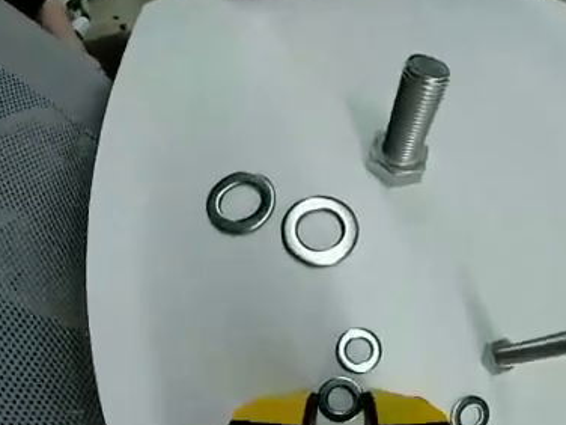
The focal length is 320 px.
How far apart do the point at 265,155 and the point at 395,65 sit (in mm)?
130

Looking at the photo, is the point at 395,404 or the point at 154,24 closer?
the point at 395,404

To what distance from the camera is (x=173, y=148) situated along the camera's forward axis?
19.3 centimetres

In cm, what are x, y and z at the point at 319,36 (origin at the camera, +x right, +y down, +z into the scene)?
(2.6, -15.2, 24.3)

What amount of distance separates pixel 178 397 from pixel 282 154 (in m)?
0.14

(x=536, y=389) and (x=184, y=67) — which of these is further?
(x=184, y=67)

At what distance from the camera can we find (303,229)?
156 mm

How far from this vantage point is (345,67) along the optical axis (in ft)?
0.71

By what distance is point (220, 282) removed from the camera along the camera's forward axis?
0.15m

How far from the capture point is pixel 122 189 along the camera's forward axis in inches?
7.19

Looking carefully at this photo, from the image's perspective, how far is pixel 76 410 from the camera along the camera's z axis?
0.409 feet

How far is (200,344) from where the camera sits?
0.438 ft

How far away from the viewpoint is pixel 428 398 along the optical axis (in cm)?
11.0

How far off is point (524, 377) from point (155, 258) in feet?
0.65

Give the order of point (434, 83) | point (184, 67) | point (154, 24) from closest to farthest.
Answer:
1. point (434, 83)
2. point (184, 67)
3. point (154, 24)

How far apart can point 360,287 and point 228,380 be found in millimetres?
74

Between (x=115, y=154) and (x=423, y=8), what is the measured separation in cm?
33.2

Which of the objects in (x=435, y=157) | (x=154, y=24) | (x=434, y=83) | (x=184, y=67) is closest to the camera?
(x=434, y=83)

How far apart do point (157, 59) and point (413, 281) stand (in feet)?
0.91

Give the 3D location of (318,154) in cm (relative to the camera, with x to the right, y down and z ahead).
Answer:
(1.9, -3.3, 17.8)

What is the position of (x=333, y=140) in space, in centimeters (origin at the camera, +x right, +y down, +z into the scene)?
(2.9, -4.2, 18.2)

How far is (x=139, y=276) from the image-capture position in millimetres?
153

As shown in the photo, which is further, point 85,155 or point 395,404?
point 85,155
